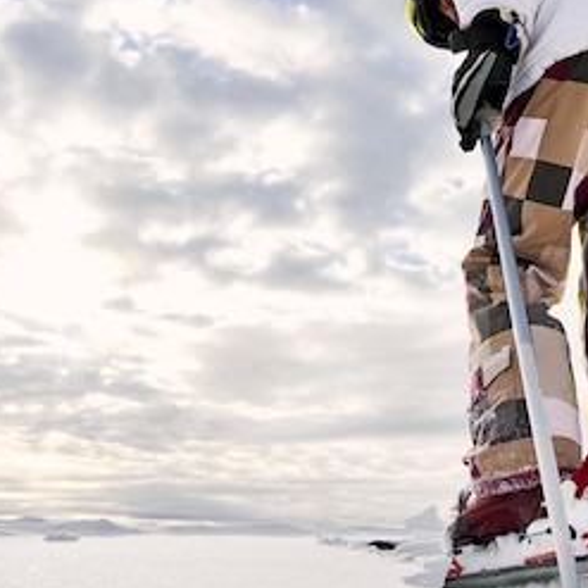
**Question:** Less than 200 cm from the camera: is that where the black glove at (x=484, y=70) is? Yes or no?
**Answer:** yes

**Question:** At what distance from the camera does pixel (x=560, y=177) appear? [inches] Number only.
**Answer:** 63.4

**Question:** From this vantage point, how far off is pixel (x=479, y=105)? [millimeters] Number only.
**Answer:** 1547

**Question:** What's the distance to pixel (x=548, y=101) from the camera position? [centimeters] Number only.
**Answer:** 159.5

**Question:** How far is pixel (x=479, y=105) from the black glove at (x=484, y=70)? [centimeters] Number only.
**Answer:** 6.8

